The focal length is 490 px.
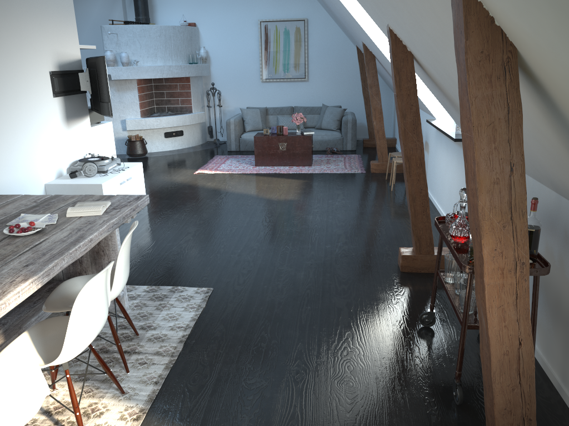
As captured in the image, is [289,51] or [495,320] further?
[289,51]

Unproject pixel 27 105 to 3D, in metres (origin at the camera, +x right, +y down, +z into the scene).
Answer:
(-2.44, -1.03, 4.68)

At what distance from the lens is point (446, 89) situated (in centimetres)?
329

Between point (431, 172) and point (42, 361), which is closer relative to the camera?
point (42, 361)

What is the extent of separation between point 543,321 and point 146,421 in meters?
2.15

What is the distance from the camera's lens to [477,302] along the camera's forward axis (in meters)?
1.84

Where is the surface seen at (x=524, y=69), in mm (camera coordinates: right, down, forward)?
(746, -448, 1530)

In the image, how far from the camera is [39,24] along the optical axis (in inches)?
191

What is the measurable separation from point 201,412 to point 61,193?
3360mm

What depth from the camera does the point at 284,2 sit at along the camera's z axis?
966 centimetres

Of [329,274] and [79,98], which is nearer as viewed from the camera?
[329,274]

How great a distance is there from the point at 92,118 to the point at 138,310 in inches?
137

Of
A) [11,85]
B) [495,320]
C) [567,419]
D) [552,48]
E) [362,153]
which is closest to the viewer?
[552,48]

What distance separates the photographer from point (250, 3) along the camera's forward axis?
9724 mm

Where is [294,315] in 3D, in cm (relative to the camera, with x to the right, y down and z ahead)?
(7, 69, 331)

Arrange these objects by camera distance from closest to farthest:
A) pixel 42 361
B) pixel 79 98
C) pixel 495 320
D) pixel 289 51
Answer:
pixel 495 320 → pixel 42 361 → pixel 79 98 → pixel 289 51

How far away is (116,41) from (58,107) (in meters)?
4.22

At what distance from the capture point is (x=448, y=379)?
8.58 ft

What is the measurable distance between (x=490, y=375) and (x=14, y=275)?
1.97 m

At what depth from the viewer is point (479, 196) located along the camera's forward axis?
1594 mm

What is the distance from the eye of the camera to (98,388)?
2608 mm

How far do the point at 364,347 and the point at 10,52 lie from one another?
400 cm

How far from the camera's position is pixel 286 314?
3.32 meters
